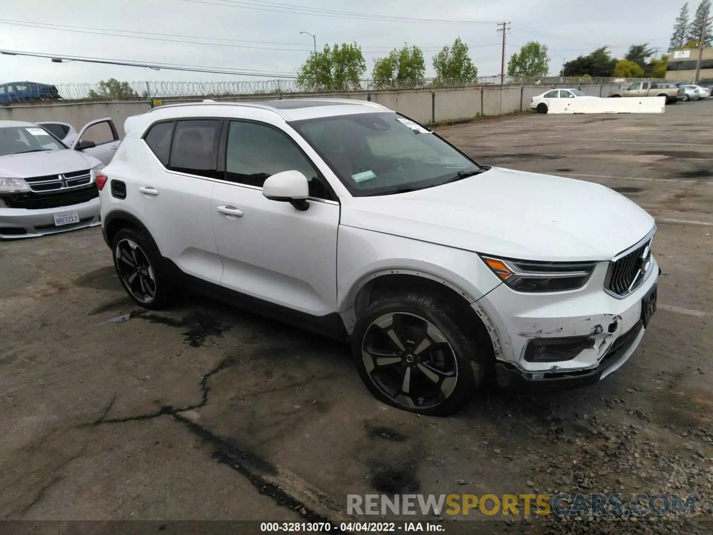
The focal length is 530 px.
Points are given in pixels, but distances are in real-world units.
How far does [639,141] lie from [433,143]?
14707 mm

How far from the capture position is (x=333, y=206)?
10.8 ft

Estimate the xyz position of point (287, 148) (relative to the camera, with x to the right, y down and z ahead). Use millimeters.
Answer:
(-469, -803, 3607)

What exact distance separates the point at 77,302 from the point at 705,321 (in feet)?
18.6

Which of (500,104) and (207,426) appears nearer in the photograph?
(207,426)

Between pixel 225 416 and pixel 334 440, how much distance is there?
736 mm

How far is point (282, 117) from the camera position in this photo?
3703 mm

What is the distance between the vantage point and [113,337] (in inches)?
177

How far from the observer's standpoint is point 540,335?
2.67m

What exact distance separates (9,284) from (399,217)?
16.7ft

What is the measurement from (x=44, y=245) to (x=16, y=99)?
1390 centimetres

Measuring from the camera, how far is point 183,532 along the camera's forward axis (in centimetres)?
243

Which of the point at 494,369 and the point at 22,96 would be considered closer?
the point at 494,369

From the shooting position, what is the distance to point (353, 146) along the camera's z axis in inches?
145

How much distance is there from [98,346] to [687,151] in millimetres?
14436

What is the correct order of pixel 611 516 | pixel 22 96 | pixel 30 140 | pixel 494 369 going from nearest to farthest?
pixel 611 516 → pixel 494 369 → pixel 30 140 → pixel 22 96

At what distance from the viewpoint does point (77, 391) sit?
3.67 m

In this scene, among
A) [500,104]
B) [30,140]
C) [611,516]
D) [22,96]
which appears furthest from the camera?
[500,104]

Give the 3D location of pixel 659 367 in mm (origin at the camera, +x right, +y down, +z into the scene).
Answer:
(2051, 677, 3605)

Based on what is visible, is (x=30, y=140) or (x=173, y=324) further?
(x=30, y=140)

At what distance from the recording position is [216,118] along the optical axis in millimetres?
4098

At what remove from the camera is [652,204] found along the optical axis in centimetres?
812

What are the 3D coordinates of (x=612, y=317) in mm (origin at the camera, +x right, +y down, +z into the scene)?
(1298, 254, 2705)
